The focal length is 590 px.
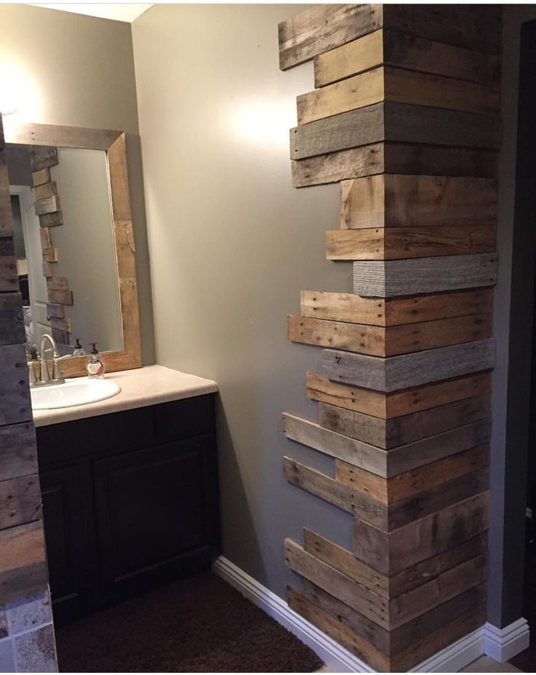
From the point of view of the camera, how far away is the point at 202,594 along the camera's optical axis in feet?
8.06

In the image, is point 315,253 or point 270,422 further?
point 270,422

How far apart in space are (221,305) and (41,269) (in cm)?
83

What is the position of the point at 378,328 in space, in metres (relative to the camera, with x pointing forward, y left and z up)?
(1.64, -0.31, 0.03)

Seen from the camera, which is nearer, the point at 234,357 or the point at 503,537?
the point at 503,537

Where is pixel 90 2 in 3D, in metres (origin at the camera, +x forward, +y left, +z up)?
(2.38, 0.72, 1.36)

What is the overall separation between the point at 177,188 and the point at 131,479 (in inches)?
48.7

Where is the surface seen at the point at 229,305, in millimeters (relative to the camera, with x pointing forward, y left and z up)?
(2320, 154, 126)

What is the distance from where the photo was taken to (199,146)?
2363 millimetres

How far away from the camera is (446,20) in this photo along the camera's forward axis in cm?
165

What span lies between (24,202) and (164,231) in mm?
597

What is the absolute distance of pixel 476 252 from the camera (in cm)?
182

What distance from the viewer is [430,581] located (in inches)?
72.0

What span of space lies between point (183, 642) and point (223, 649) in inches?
6.2

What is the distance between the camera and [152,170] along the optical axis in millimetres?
2709

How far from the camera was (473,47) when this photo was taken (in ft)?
5.63

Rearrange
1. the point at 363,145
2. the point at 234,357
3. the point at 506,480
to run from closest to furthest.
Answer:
the point at 363,145
the point at 506,480
the point at 234,357

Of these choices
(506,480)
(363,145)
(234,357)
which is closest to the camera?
(363,145)

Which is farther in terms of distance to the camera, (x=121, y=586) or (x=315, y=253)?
(x=121, y=586)

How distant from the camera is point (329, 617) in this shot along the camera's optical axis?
1.97 meters

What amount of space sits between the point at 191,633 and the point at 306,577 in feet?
1.75

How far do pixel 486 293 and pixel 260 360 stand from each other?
2.71 feet

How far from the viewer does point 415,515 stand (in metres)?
1.76
